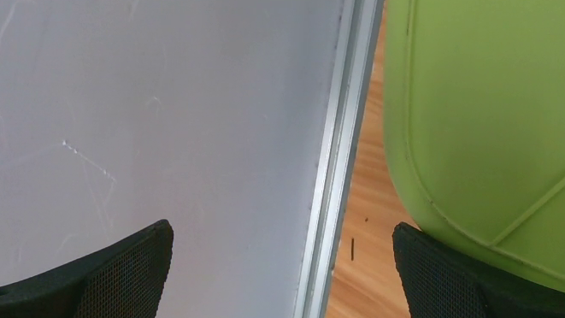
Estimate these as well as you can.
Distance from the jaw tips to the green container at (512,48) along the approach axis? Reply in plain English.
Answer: 15 mm from the fingertips.
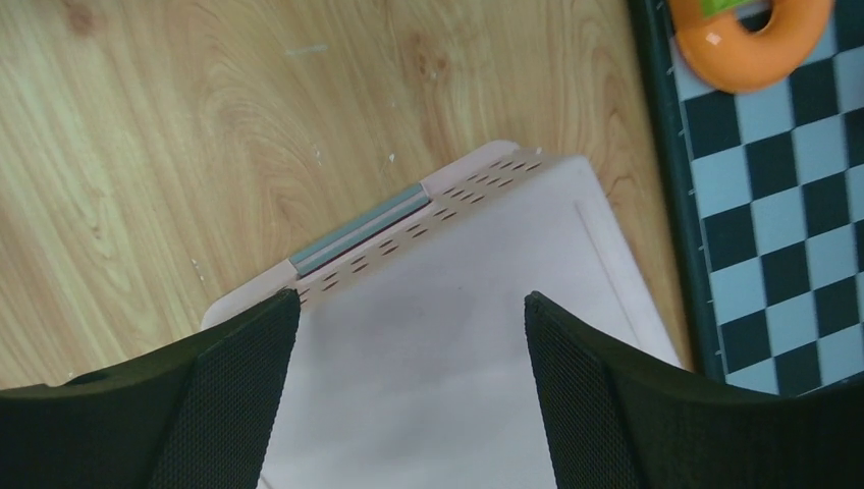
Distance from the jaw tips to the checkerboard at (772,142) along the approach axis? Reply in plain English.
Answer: 135 mm from the fingertips.
